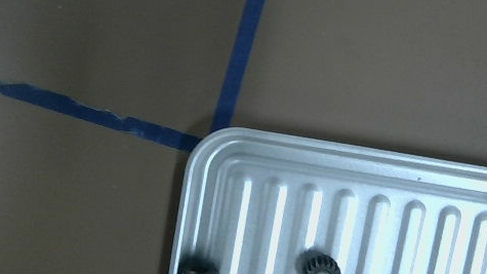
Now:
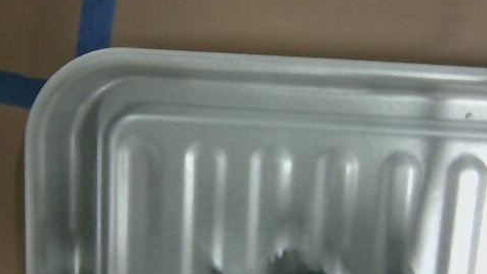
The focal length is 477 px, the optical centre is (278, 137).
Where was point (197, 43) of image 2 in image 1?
[277, 125]
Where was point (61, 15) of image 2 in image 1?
[205, 102]
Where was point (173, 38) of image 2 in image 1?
[265, 121]
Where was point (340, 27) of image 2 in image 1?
[355, 124]
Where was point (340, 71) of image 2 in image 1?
[353, 151]
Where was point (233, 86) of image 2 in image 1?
[294, 150]
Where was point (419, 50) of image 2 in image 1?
[396, 141]
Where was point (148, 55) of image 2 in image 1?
[255, 133]
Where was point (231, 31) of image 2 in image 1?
[296, 120]
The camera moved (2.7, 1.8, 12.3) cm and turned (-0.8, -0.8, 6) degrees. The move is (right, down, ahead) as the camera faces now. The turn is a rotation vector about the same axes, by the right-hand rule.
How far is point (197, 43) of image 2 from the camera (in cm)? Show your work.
Same point in image 1: (277, 125)
Lens distortion: small
With the camera's turn undone = (277, 125) rotated by (0.8, 0.8, -6) degrees = (282, 118)
Shift in x = 282 − 197 = 85 px
Pixels from centre = 282 − 278 = 4 px
Depth = (focal length × move right − pixels from centre × move ahead) ÷ shift = (477 × 2.7 − 4 × 12.3) ÷ 85 = (1287.9 − 49.2) ÷ 85 = 1238.7 ÷ 85 = 14.6 cm
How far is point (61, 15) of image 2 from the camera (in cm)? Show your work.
Same point in image 1: (205, 102)
Lens distortion: small
With the camera's turn undone = (205, 102) rotated by (0.8, 0.8, -6) degrees = (208, 103)
Shift in x = 208 − 61 = 147 px
Pixels from centre = 208 − 278 = -70 px
Depth = (focal length × move right − pixels from centre × move ahead) ÷ shift = (477 × 2.7 − (-70) × 12.3) ÷ 147 = (1287.9 − (-861)) ÷ 147 = 2148.9 ÷ 147 = 14.6 cm
